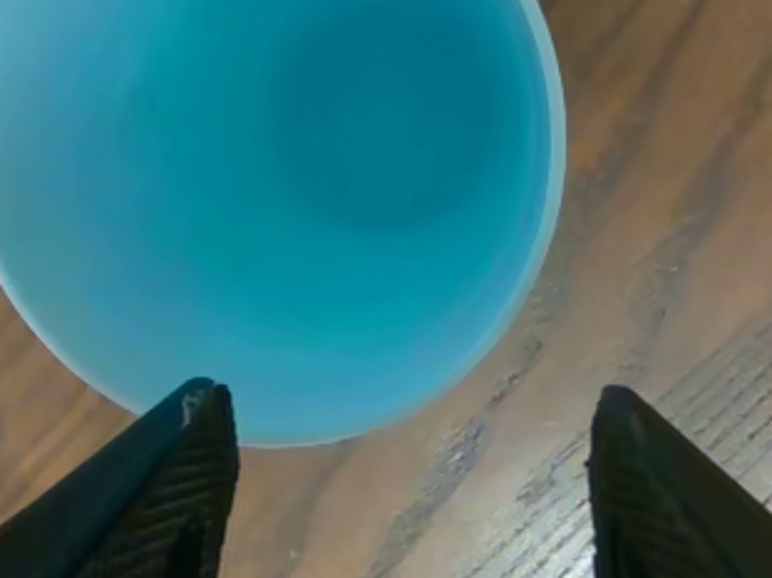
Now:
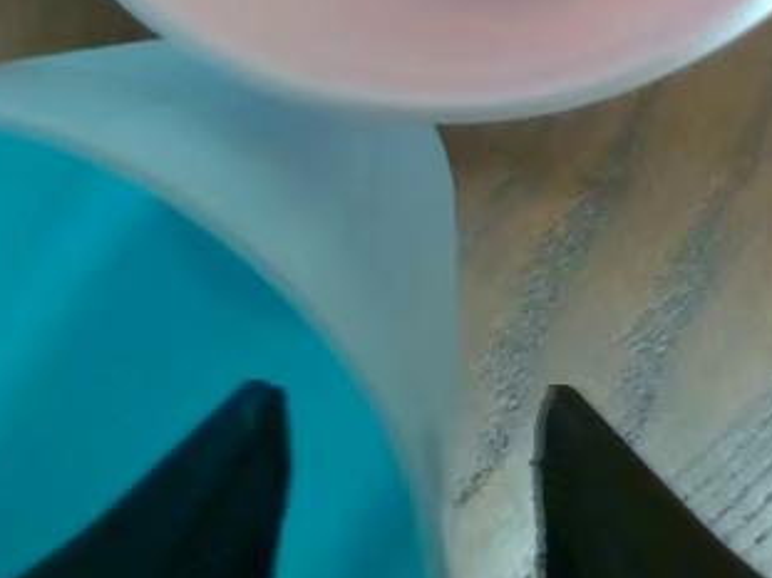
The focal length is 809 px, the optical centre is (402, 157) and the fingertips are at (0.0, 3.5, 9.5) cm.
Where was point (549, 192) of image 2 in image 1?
[586, 134]
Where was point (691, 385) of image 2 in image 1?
[697, 301]
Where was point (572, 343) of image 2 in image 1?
[599, 265]
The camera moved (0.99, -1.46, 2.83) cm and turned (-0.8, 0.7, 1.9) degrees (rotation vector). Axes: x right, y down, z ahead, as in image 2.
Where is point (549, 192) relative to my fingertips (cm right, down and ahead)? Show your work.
Match in image 1: (586, 134)
Lens distortion: small
Without the rotation = (586, 134) rotated by (0.8, -0.7, -1.9) degrees = (575, 117)
Parallax in y = 117 − 192 = -75 px
Pixels from centre = 117 − 157 = -40 px
Depth = (focal length × move down − pixels from centre × move ahead) / parallax = (809 × (-1.46) − (-40) × 2.83) / (-75) = (-1181.14 − (-113.2)) / (-75) = -1067.94 / (-75) = 14.2 cm
Right of the camera = (x − centre x) × depth / focal length = (549 − 402) × 14.2 / 809 = 2.6 cm
Down from the camera = (y − centre y) × depth / focal length = (192 − 157) × 14.2 / 809 = 0.6 cm
From the fingertips = (right, down, depth) − fingertips = (2.6, 0.6, 14.2) − (0.0, 3.5, 9.5) = (2.6, -2.9, 4.7) cm
Between the fingers? no
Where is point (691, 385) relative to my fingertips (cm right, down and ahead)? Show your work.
Match in image 1: (697, 301)
Lens distortion: small
Without the rotation = (697, 301) rotated by (0.8, -0.7, -1.9) degrees = (690, 279)
Parallax in y = 279 − 385 = -106 px
Pixels from centre = 279 − 157 = 122 px
Depth = (focal length × move down − pixels from centre × move ahead) / parallax = (809 × (-1.46) − 122 × 2.83) / (-106) = (-1181.14 − 345.26) / (-106) = -1526.4 / (-106) = 14.4 cm
Right of the camera = (x − centre x) × depth / focal length = (691 − 402) × 14.4 / 809 = 5.1 cm
Down from the camera = (y − centre y) × depth / focal length = (385 − 157) × 14.4 / 809 = 4.1 cm
From the fingertips = (right, down, depth) − fingertips = (5.1, 4.1, 14.4) − (0.0, 3.5, 9.5) = (5.1, 0.6, 4.9) cm
Between the fingers? no
